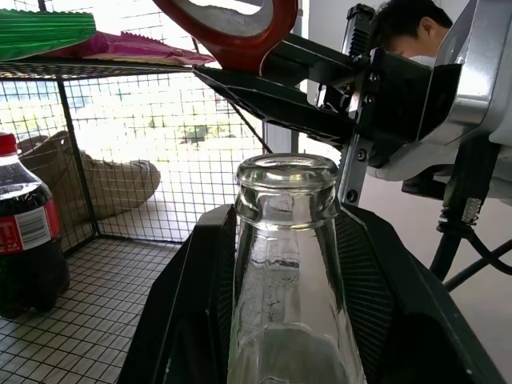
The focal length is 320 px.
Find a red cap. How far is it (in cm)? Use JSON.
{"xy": [8, 140], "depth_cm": 24.4}
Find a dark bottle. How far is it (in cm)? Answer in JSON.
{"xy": [34, 272], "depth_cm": 26.2}
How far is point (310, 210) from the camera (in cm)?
7.9
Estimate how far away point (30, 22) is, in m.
0.125
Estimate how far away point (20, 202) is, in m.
0.248
